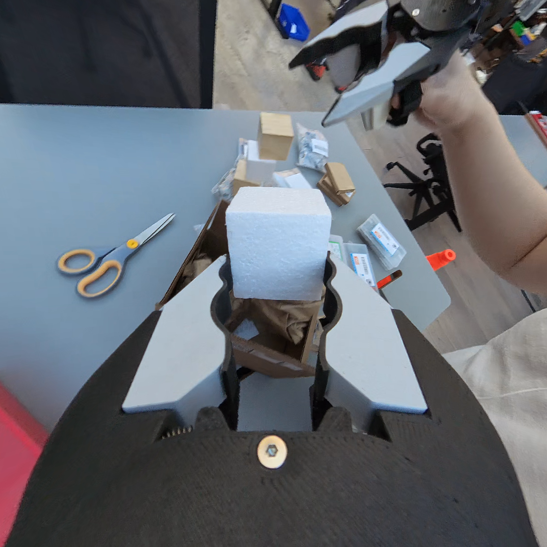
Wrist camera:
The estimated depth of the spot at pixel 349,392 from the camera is 65 millimeters.
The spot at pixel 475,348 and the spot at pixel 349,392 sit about 368 millimeters from each other.
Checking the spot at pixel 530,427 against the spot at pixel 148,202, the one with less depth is the spot at pixel 530,427.
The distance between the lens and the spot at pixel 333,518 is 41 millimeters.
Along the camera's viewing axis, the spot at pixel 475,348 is 324 millimeters out.
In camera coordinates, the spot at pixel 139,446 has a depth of 55 millimeters.
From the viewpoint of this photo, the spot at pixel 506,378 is 245 millimeters away.
